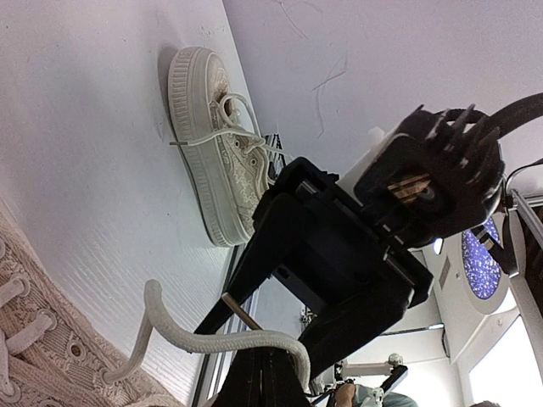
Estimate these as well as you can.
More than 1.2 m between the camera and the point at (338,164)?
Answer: Nope.
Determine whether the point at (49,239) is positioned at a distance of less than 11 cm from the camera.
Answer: Nope.
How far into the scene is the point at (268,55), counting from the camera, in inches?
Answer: 22.6 in.
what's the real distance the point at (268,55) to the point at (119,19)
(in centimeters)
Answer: 42.3 cm.
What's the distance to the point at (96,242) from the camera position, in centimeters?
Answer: 17.5 cm.
